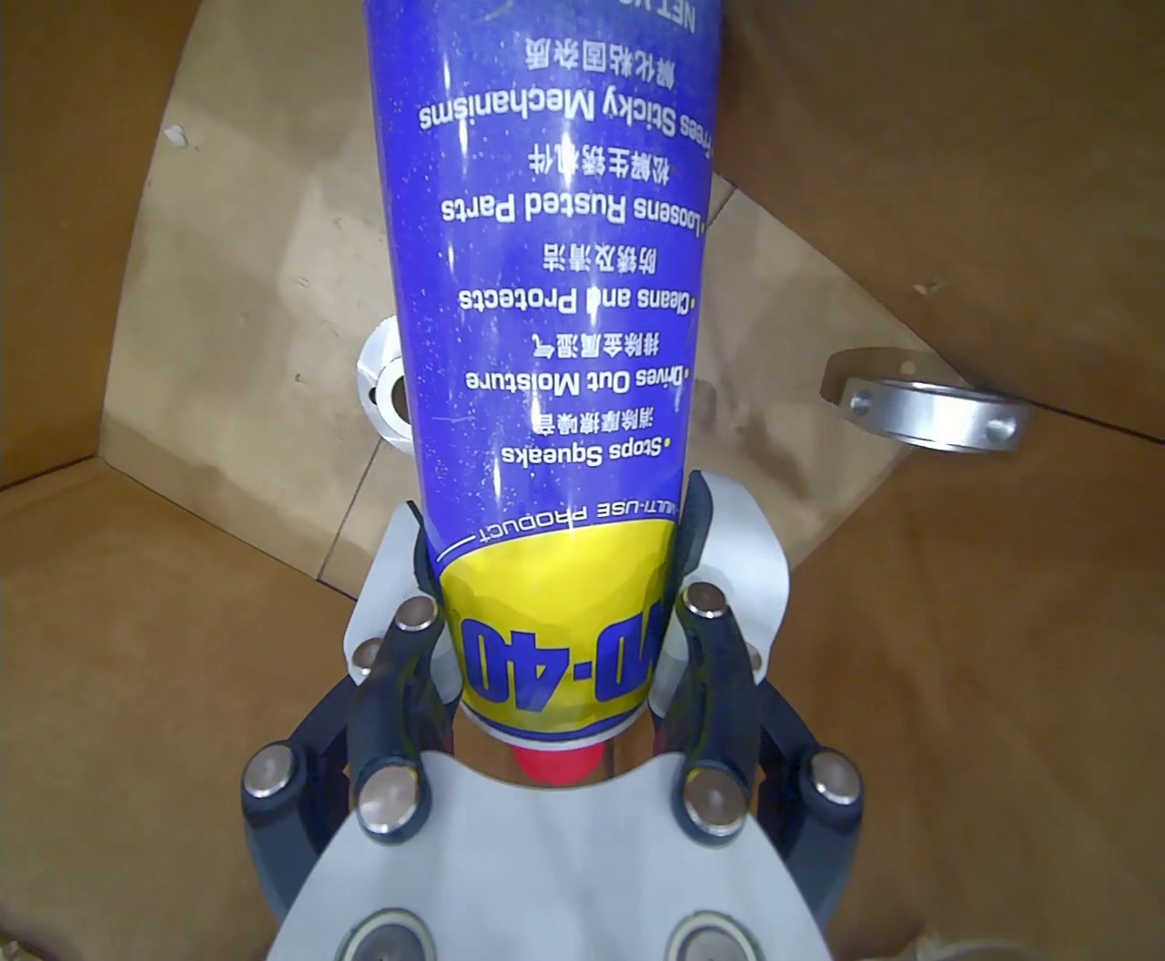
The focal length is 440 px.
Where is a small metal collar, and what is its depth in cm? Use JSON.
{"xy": [387, 385], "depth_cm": 15.4}
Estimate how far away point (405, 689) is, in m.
0.073
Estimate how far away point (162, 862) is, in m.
0.110
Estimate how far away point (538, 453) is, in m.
0.078
